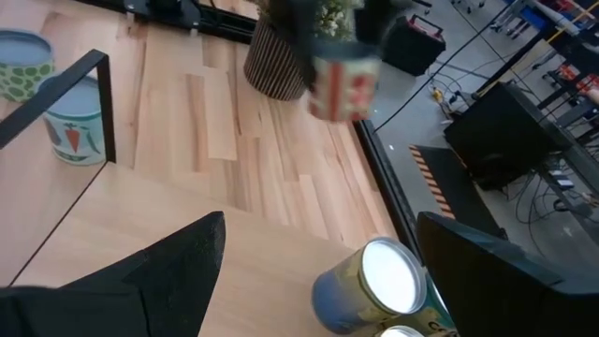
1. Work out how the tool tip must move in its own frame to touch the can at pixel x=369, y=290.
right: 4.8 cm; down: 12.4 cm; forward: 10.3 cm
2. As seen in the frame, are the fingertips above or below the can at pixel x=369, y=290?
above
